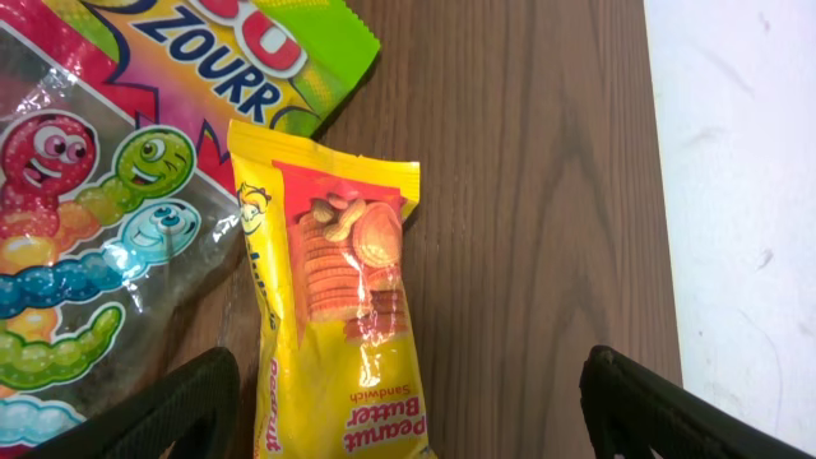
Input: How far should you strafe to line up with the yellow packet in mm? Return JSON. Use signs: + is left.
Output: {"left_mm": 22}
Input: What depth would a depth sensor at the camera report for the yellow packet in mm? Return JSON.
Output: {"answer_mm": 117}
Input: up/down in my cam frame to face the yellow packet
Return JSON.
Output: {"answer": "up"}
